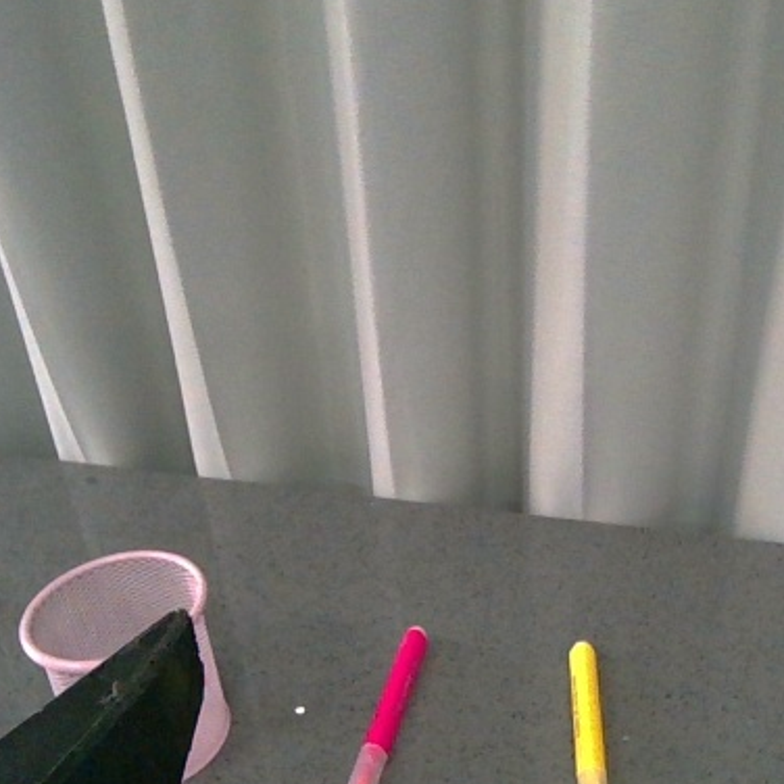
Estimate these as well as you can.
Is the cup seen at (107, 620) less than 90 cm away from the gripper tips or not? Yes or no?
yes

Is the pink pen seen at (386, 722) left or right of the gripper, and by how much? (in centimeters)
From here, 5.0 cm to the left.

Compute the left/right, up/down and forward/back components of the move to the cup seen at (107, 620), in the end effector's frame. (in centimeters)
Move 20.1 cm to the left, 23.6 cm down and 27.0 cm forward.

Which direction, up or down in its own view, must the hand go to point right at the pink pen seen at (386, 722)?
That's a move down.

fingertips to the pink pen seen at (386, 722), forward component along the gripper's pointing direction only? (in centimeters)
25.5 cm in the pointing direction.

